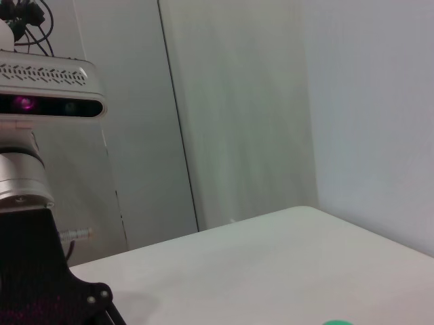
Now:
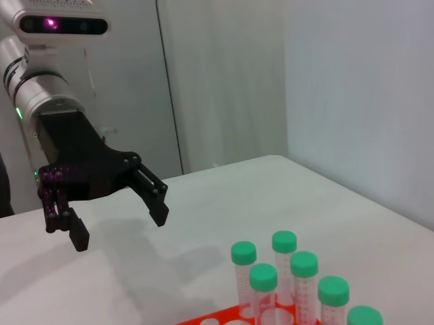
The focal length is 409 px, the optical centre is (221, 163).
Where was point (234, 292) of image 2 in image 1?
out of view
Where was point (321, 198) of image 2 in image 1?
[368, 258]
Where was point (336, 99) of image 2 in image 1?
[376, 137]
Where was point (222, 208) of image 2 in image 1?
[244, 273]
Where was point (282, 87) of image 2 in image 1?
[306, 129]
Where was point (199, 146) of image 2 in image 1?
[214, 198]
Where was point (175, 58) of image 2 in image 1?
[188, 107]
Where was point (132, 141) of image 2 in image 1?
[144, 194]
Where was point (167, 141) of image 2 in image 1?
[180, 194]
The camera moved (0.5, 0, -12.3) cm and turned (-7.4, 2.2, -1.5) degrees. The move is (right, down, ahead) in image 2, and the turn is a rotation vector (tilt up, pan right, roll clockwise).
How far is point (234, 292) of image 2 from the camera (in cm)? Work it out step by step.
Same point in image 1: out of view, so can't triangulate
Depth by eye: about 49.5 cm
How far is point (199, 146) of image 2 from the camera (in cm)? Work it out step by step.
Same point in image 1: (214, 198)
Lens distortion: small
With the camera's turn undone = (214, 198) rotated by (7.4, -2.2, 1.5) degrees = (198, 145)
Parallax in x = 198 - 199 = -1 px, too small to triangulate
Depth by eye: about 172.6 cm
